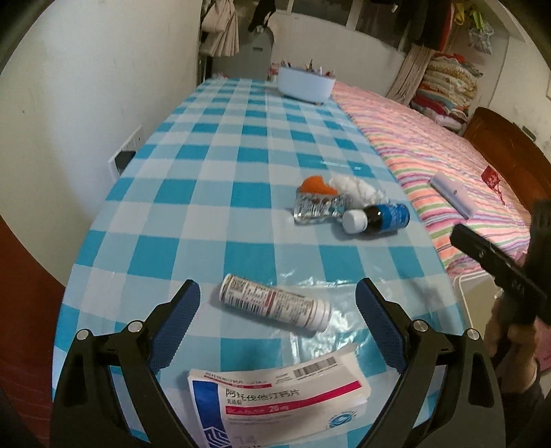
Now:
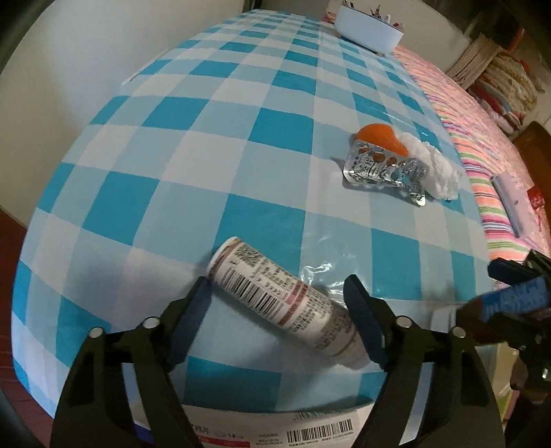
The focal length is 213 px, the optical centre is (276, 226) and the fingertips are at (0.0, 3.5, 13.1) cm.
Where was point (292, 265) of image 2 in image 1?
[272, 276]
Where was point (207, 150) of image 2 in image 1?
[206, 216]
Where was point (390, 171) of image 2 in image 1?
[327, 207]
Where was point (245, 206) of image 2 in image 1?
[237, 247]
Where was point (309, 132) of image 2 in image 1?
[268, 193]
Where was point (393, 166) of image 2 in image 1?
[327, 204]
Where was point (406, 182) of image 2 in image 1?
[341, 211]
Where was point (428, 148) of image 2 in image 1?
[355, 181]
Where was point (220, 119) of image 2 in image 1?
[208, 193]
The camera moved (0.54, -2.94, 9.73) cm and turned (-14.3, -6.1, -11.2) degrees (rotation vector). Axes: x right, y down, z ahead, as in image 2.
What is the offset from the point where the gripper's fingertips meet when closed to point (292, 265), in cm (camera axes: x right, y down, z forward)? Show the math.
Same point in image 1: (272, 276)
Lens distortion: small
With the camera's turn undone = (272, 276) rotated by (14.3, 6.1, 11.2) degrees = (290, 223)
Parallax in y = 223 − 265 = -42 px
Pixels from centre = 223 − 226 = -3 px
Depth = (focal length × move down − pixels from centre × move ahead) / parallax = (213 × (-2.94) − (-3) × 9.73) / (-42) = (-626.22 − (-29.19)) / (-42) = -597.03 / (-42) = 14.2 cm
Right of the camera = (x − centre x) × depth / focal length = (292 − 276) × 14.2 / 213 = 1.1 cm
Down from the camera = (y − centre y) × depth / focal length = (265 − 226) × 14.2 / 213 = 2.6 cm
Offset = (right, down, depth) − fingertips = (1.1, 2.6, 14.2) − (0.0, 3.5, 13.1) = (1.1, -0.9, 1.1) cm
Is that point where the fingertips would close? maybe
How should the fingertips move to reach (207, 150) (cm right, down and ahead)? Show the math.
Same point in image 1: (206, 216)
Lens distortion: small
With the camera's turn undone = (206, 216) rotated by (14.3, 6.1, 11.2) degrees = (236, 151)
Parallax in x = 236 − 207 = 29 px
Pixels from centre = 236 − 276 = -40 px
Depth = (focal length × move right − pixels from centre × move ahead) / parallax = (213 × 0.54 − (-40) × 9.73) / 29 = (115.02 − (-389.2)) / 29 = 504.22 / 29 = 17.4 cm
Right of the camera ≈ -6.1 cm
Down from the camera ≈ -6.8 cm
Offset = (right, down, depth) − fingertips = (-6.1, -6.8, 17.4) − (0.0, 3.5, 13.1) = (-6.1, -10.3, 4.3) cm
Is that point where the fingertips would close? no
